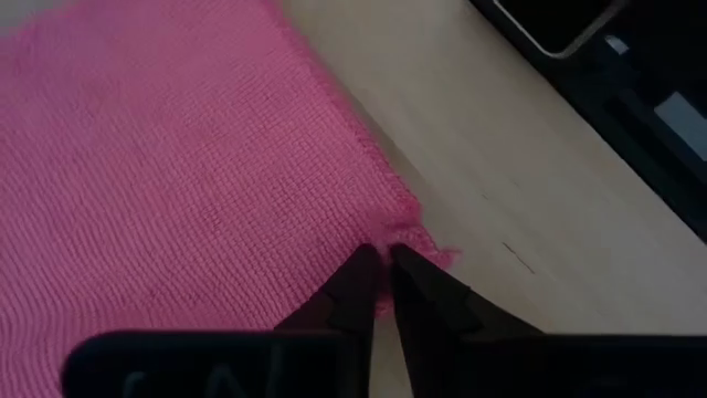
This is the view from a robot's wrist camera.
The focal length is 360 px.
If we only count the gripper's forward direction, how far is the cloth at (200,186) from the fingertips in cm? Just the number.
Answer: 1.0
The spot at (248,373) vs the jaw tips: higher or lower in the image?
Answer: lower
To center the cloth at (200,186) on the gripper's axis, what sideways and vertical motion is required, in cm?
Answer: 5.9 to the left, 2.2 up
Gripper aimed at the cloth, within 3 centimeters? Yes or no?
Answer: no
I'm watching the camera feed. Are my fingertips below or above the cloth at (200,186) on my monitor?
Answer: below
